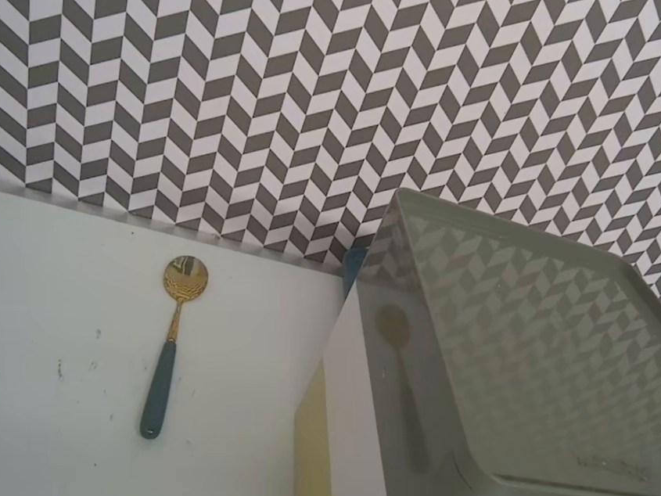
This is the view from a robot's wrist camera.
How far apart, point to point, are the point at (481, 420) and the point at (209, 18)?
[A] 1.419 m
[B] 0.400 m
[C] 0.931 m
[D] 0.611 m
B
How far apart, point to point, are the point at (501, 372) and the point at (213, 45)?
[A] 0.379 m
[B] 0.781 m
A
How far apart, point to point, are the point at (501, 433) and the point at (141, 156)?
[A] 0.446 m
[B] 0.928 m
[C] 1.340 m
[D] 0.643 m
A
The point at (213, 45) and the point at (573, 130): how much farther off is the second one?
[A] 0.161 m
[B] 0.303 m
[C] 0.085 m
C
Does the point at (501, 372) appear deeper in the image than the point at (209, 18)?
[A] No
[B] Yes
A
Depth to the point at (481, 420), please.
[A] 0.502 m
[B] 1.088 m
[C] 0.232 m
C
